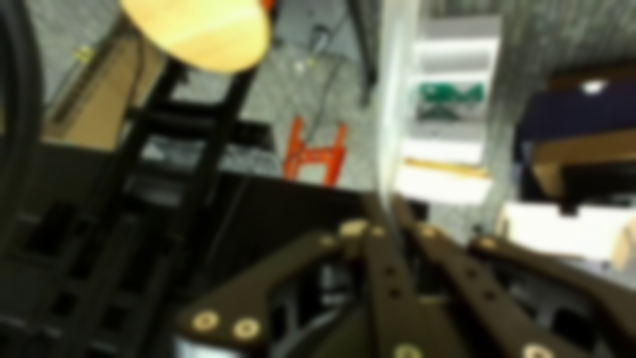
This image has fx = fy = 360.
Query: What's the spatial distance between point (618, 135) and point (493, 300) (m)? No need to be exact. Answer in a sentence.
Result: Measured in 3D, the distance from point (618, 135) to point (493, 300) is 1.6 m.
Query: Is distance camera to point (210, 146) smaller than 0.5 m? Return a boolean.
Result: False
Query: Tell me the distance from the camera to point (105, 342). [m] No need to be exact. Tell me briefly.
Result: The z-distance from the camera to point (105, 342) is 0.8 m.
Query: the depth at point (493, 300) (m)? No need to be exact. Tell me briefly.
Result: Point (493, 300) has a depth from the camera of 0.1 m.
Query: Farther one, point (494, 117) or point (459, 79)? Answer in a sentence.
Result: Comparing how far point (494, 117) and point (459, 79) are from the camera, the farther is point (494, 117).
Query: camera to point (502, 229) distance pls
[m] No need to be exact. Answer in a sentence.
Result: Relative to the camera, point (502, 229) sits at a depth of 1.4 m.
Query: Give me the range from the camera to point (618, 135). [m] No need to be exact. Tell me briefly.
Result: The z-distance from the camera to point (618, 135) is 1.3 m.
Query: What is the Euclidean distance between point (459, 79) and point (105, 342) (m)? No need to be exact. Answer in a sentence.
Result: Measured point to point, point (459, 79) and point (105, 342) are 1.3 m apart.
